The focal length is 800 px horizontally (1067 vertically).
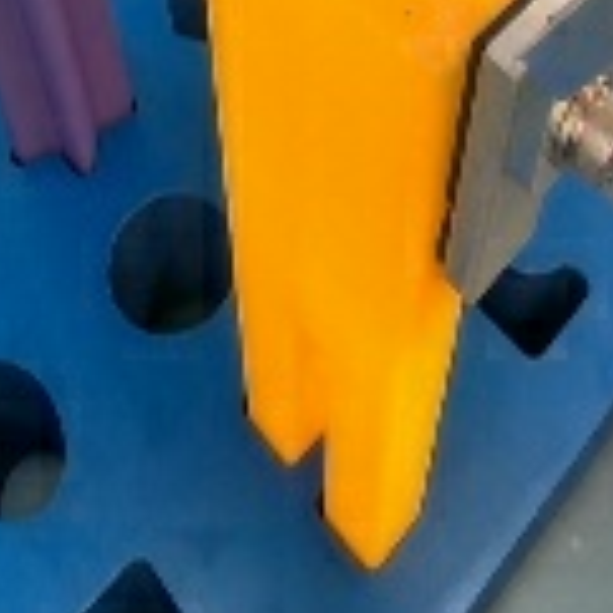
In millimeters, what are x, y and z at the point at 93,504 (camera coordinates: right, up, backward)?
(-60, -42, -227)

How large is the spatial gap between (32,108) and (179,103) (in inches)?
2.06

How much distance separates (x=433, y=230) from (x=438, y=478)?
0.108 metres

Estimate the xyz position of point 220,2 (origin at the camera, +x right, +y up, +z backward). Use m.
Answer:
(-0.015, 0.041, -0.141)

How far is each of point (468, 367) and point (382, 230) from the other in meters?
0.116

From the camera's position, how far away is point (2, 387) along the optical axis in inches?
10.11

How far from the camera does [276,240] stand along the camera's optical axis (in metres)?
0.166

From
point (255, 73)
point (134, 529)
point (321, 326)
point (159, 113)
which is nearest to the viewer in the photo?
point (255, 73)

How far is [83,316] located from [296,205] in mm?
123

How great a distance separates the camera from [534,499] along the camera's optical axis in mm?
224

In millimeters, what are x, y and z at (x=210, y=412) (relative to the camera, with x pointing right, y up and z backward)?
(-29, -24, -238)

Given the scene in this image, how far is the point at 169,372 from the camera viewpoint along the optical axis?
244 millimetres

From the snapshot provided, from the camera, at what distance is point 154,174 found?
0.277 metres

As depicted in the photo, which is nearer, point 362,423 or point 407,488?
point 362,423

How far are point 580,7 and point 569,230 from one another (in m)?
0.172

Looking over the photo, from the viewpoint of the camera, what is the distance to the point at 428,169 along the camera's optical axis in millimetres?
120

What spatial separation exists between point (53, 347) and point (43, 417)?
3.1 centimetres

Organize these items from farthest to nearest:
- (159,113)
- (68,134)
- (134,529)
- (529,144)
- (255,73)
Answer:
(159,113) → (68,134) → (134,529) → (255,73) → (529,144)

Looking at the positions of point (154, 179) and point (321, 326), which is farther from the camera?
point (154, 179)

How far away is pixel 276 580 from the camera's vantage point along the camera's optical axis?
216mm

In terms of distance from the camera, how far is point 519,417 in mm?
235

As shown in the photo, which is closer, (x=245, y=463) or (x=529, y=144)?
(x=529, y=144)

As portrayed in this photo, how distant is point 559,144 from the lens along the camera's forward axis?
0.351 ft
